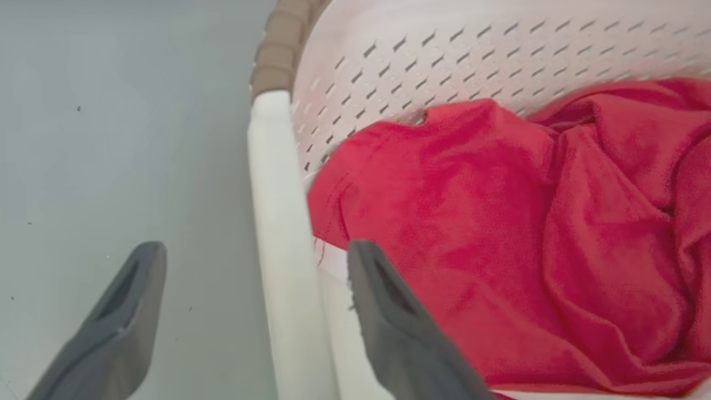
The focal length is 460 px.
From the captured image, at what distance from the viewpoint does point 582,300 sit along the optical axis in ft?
0.728

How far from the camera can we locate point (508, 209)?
0.776 feet

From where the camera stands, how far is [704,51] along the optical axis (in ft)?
0.755

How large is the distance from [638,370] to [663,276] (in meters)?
0.041

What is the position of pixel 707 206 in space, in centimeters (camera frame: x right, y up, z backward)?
(13.7, -0.2, -20.6)

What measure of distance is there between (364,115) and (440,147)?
0.140 ft

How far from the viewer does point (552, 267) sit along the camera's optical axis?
0.226m

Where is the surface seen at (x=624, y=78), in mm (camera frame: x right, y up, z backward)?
(124, 57, -237)

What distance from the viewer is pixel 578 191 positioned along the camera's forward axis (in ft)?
0.723

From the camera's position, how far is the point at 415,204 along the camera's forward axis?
0.233 m

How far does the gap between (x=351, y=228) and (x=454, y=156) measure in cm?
6.2

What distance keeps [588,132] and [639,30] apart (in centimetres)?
4.6

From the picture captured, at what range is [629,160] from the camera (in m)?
0.222

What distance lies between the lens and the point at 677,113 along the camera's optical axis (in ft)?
0.732

